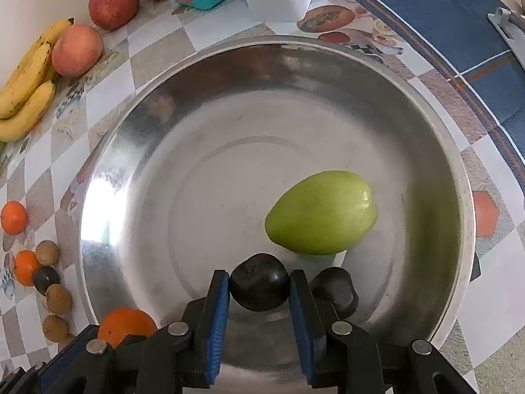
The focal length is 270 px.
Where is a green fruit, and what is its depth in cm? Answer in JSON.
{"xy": [321, 213], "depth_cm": 11.2}
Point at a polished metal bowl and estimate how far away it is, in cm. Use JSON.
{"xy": [113, 189], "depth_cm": 17.1}
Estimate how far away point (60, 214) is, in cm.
20.8
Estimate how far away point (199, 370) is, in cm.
6.3
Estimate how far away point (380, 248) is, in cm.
13.1
